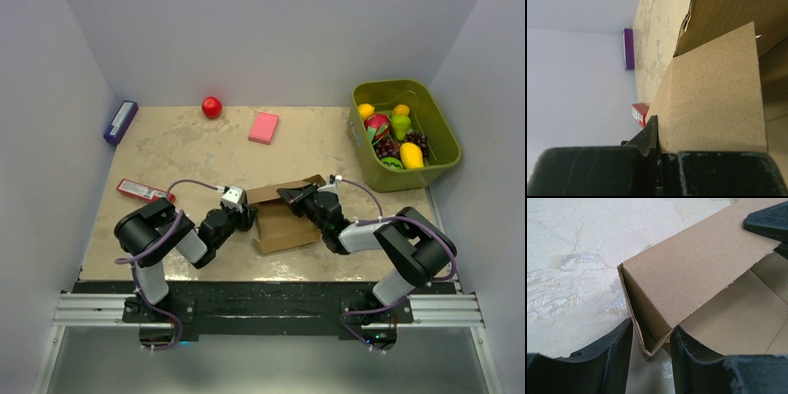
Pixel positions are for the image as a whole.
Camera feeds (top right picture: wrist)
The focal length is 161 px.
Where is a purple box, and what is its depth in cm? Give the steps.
Position in the image: (629, 49)
Endpoints: (627, 28), (629, 70)
Size in the image = √((629 - 627)² + (70 - 28)²) = 42 px
Physical size ≈ 19.3 cm
Depth = focal length × physical size / size in the image = 161 × 19.3 / 42 = 74.0 cm
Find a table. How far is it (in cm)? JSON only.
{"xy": [650, 41], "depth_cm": 50.0}
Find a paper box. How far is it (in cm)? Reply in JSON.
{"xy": [711, 94], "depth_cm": 7.8}
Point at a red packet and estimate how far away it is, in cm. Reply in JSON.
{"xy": [639, 114], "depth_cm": 53.2}
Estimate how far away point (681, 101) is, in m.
0.087
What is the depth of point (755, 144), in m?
0.061
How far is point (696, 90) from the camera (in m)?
0.083
